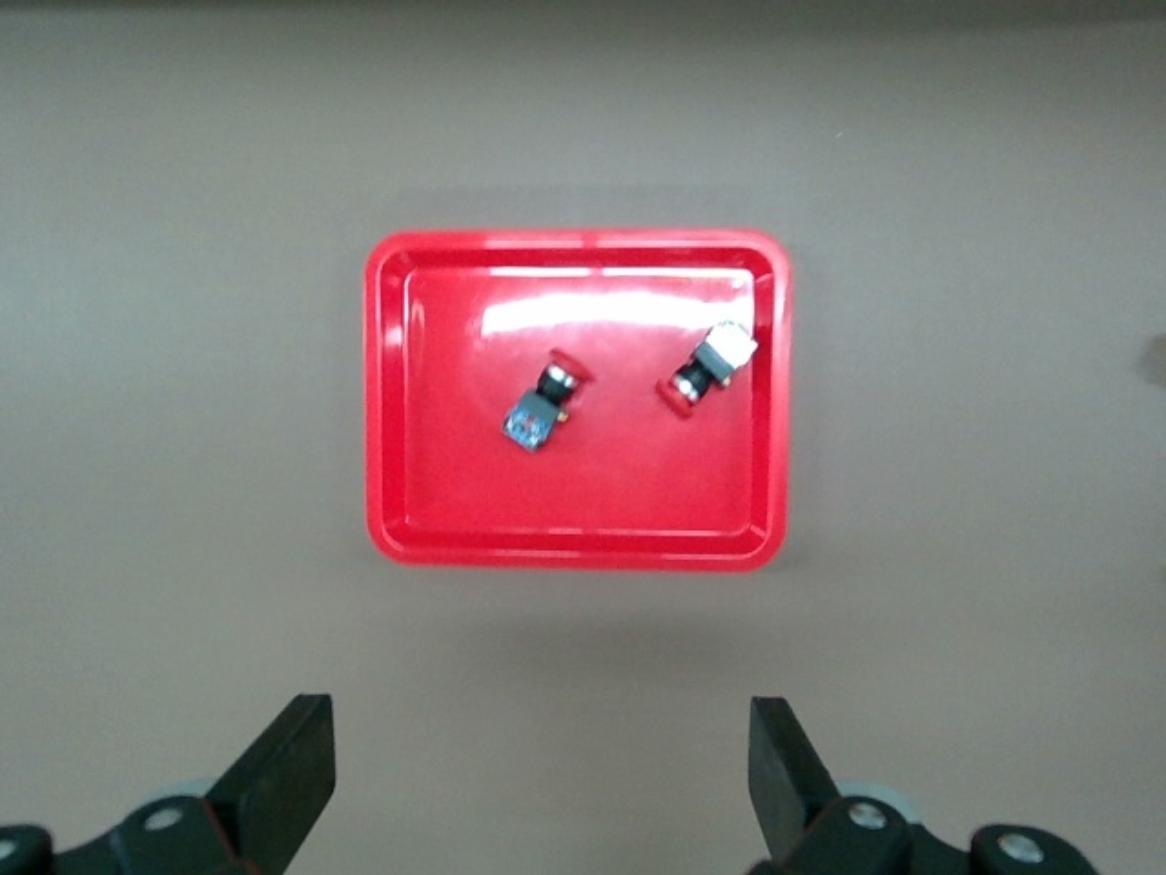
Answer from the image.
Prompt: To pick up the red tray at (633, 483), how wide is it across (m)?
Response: 0.327 m

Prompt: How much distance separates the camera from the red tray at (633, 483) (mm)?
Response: 581 mm

